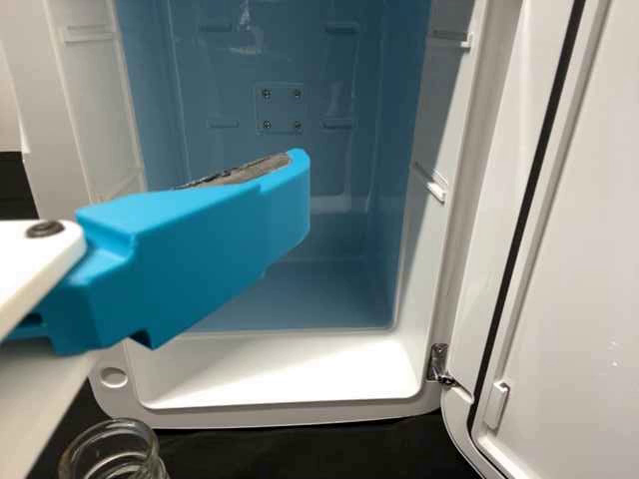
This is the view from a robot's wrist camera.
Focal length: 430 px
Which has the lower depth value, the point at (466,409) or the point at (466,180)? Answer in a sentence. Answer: Of the point at (466,180) and the point at (466,409), the one nearer the lens is the point at (466,180).
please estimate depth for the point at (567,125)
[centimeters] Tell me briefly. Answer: The point at (567,125) is at a depth of 20.4 centimetres.
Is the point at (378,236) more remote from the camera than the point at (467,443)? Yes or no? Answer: Yes
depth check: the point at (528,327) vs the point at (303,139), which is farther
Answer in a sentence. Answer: Of the point at (528,327) and the point at (303,139), the more remote from the camera is the point at (303,139).
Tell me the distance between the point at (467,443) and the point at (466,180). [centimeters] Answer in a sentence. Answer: distance from the point at (467,443) to the point at (466,180) is roughly 18.5 centimetres
